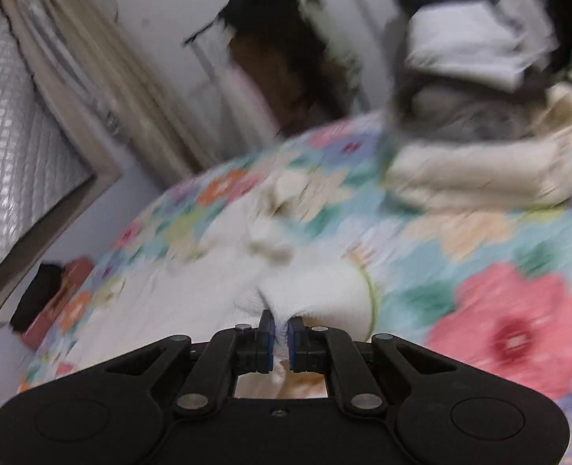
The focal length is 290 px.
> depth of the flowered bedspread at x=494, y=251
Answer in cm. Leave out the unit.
25.6
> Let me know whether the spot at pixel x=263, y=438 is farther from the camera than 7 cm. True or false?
false
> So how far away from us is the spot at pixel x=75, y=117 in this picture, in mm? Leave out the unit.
1207
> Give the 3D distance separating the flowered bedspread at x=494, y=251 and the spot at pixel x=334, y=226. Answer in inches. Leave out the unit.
9.2
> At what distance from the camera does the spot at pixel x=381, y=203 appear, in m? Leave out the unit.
0.423
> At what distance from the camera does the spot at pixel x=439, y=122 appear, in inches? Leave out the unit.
12.5
